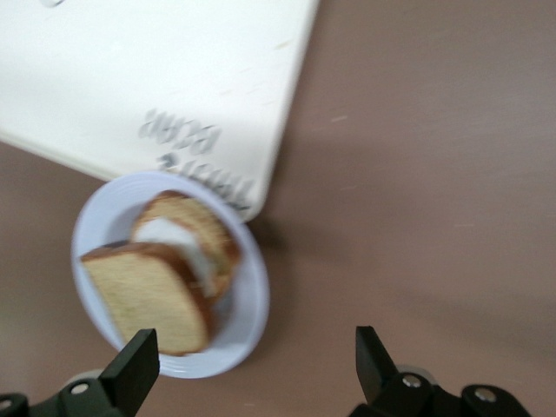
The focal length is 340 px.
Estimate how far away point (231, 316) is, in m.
0.33
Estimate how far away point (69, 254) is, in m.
0.41
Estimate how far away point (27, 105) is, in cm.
37.9
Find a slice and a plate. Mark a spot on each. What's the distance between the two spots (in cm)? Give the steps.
Slice: at (148, 286), depth ≈ 28.5 cm
Plate: at (107, 216), depth ≈ 34.4 cm
Offset in the image plane ≈ 8.7 cm
Depth offset = 34.4 - 28.5 = 5.9 cm
Distance = √(offset in the image plane² + depth offset²) = √(8.7² + 5.9²) = 10.5 cm
